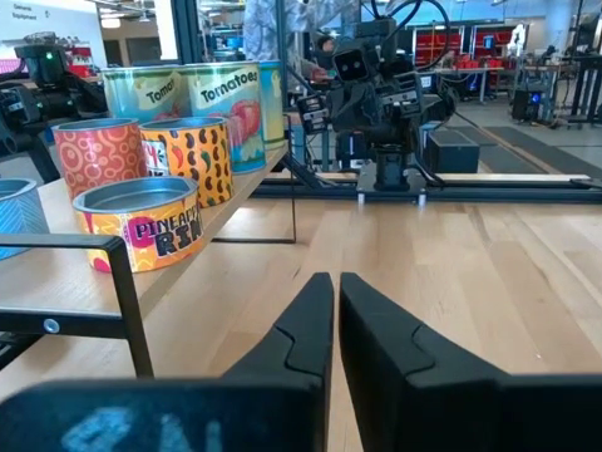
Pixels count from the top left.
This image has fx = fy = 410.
Q: How far off is the point at (x=554, y=216) from whoever took this picture?
A: About 63.3 cm
Q: As seen in the photo, which lies farther from the camera: the point at (x=582, y=379) or the point at (x=320, y=129)?
A: The point at (x=320, y=129)
Q: If I'm looking through this camera, how far away is the point at (x=238, y=202)?
A: About 33.1 cm
Q: Range to the point at (x=443, y=206)?
A: About 70.1 cm
Q: Which one is more distant from the lens: the point at (x=79, y=314) or the point at (x=519, y=209)?
A: The point at (x=519, y=209)
